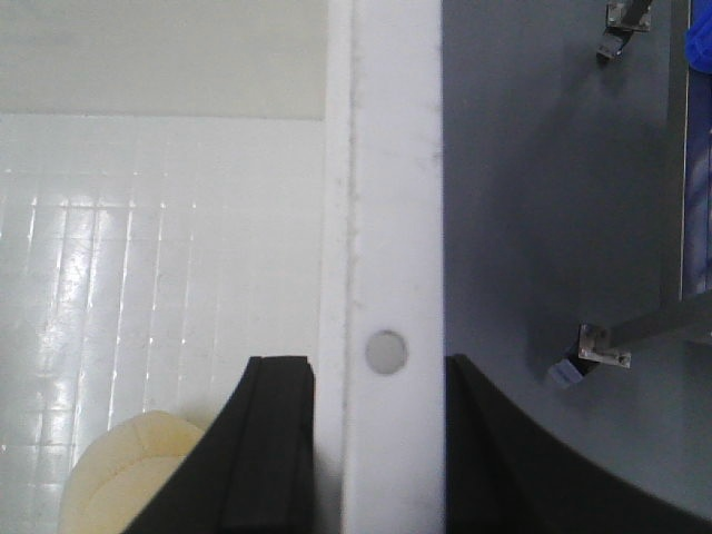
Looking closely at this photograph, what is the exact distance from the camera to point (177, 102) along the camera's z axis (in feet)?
1.003

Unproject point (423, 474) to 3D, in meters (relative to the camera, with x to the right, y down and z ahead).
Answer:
(0.009, 0.031, 0.077)

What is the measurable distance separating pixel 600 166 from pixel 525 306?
1.081 feet

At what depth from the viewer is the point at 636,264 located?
1.124 meters

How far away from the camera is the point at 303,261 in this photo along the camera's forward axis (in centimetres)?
31.4

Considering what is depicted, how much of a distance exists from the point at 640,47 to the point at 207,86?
1.521 metres

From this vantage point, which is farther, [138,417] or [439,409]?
[138,417]

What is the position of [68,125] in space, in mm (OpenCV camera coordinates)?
(-167, -72, 324)

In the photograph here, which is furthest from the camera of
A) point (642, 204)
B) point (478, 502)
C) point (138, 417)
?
point (642, 204)

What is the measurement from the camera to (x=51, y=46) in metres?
0.255

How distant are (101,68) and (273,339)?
0.165 meters

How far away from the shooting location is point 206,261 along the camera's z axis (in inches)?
12.28

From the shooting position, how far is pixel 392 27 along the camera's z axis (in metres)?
0.100

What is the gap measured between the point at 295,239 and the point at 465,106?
1.015 metres

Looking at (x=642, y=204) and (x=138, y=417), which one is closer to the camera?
(x=138, y=417)

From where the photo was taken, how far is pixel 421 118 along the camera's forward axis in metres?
0.095

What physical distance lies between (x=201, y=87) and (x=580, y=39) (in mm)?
1223

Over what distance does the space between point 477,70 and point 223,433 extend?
1261 mm

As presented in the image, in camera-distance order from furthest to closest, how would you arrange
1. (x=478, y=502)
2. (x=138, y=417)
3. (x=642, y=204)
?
(x=642, y=204)
(x=138, y=417)
(x=478, y=502)

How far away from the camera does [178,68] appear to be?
0.886 ft

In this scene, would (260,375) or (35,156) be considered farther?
(35,156)

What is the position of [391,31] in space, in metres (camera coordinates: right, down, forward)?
(0.006, -0.039, 0.099)

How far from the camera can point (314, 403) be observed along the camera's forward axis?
0.098 meters
